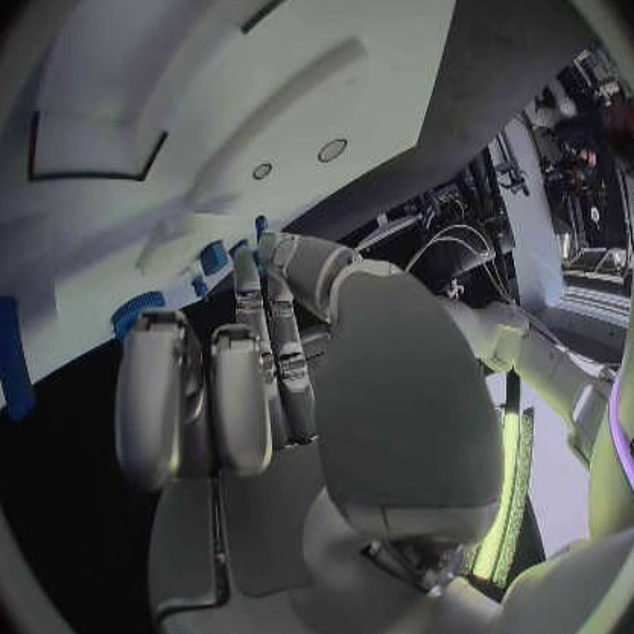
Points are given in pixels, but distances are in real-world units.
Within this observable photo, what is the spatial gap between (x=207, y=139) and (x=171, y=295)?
21.5 cm

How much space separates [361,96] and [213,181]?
3.56 inches

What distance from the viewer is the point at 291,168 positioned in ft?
0.410

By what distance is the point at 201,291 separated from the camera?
0.641 ft

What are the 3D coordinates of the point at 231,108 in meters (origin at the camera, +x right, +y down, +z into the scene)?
(-0.035, -0.068, 0.064)

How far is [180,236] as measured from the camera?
0.124 m

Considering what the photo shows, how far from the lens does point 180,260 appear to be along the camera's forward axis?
15.4 cm

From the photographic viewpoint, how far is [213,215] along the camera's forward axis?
12.5cm

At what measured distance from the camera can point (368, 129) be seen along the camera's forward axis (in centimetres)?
12.5

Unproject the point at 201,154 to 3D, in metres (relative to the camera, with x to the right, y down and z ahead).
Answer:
(-0.055, -0.062, 0.077)

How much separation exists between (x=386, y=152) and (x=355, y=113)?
9.7cm

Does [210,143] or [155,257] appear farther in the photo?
[155,257]

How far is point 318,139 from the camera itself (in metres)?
0.109

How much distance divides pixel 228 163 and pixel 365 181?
206 millimetres

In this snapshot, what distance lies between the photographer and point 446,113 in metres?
0.136

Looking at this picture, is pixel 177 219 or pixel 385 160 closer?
pixel 177 219

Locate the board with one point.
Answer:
(146, 96)

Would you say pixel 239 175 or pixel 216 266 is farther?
pixel 216 266
